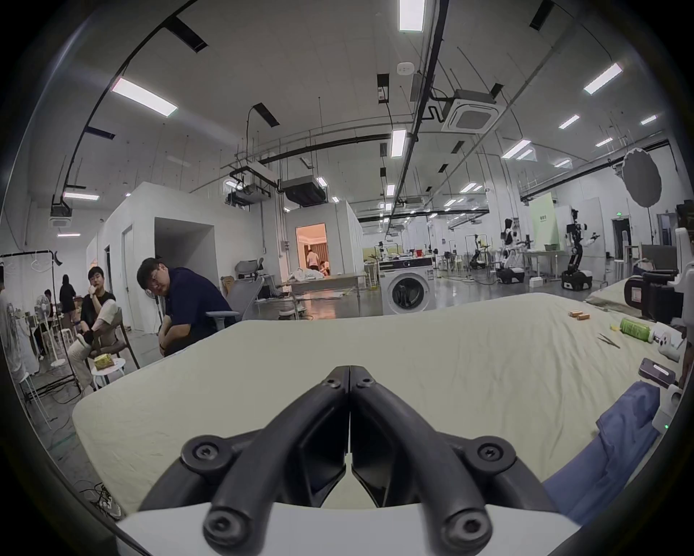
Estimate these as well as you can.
the point at (380,111) to the point at (514,286) dist (meters): 5.90
viewer distance to the point at (514,286) (meters): 3.62
the point at (362,103) z-depth (meters): 4.34
3D dist the point at (275,232) to the point at (236,319) (meters): 5.80
depth reading for the point at (236,319) (meters): 1.42
farther from camera (the point at (275,232) vs the point at (247,169)): point at (275,232)
the point at (518,220) camera distance (meters): 5.22
